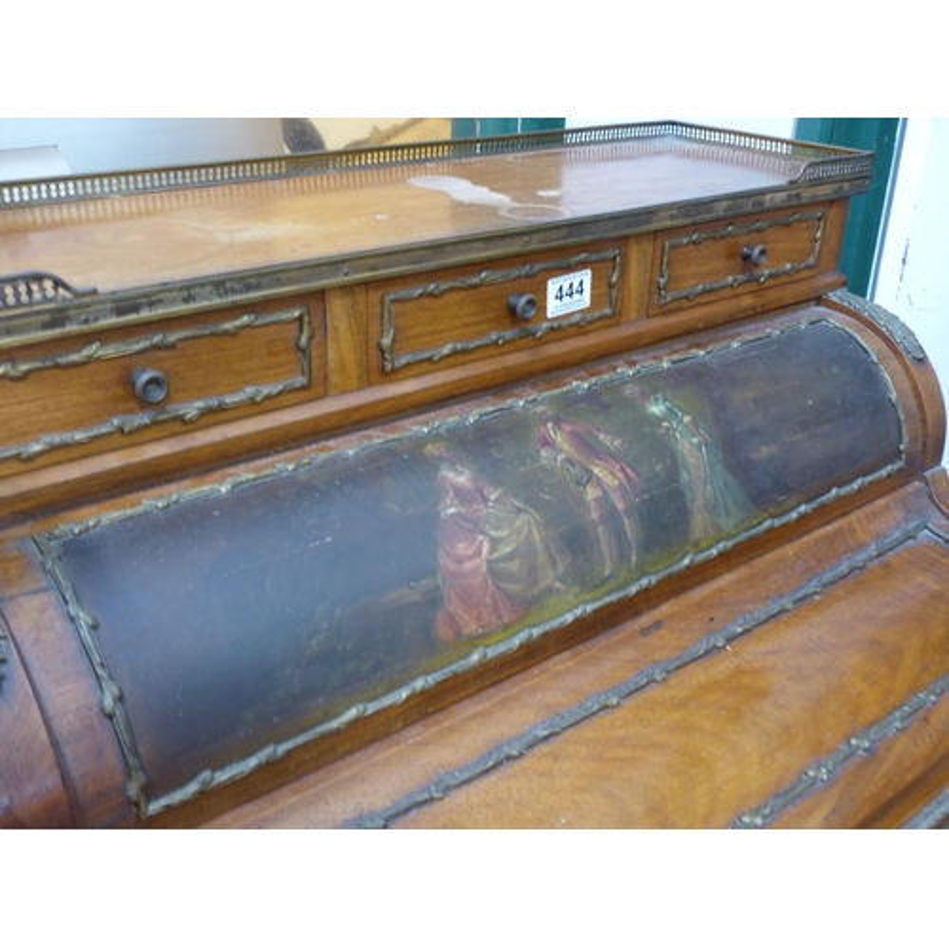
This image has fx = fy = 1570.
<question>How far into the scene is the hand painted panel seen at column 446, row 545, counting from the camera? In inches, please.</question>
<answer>Approximately 43.3 in.</answer>
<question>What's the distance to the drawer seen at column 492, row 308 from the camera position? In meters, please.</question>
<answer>Approximately 1.177 m.</answer>
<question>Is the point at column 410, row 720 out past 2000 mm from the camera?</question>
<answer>No.</answer>
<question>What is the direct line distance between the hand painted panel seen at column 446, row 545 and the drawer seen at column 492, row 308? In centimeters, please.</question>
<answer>Approximately 19.4 cm.</answer>
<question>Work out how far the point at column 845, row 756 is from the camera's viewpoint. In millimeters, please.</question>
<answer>Approximately 1132 mm.</answer>
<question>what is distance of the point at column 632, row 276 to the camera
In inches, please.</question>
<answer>Approximately 49.6 in.</answer>
